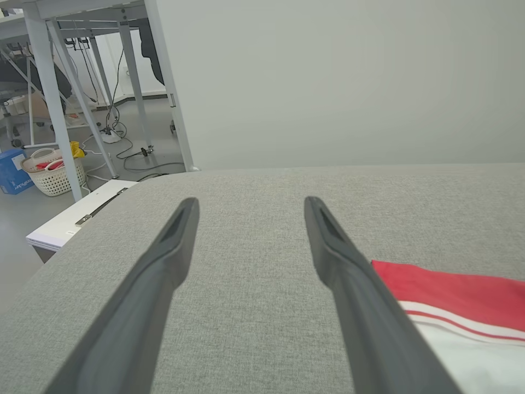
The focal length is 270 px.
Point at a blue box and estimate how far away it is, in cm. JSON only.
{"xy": [13, 178], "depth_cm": 142.5}
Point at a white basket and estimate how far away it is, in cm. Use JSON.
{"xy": [50, 179], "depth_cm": 129.7}
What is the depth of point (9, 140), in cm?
222.8
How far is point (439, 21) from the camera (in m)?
0.48
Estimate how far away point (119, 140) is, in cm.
199.0
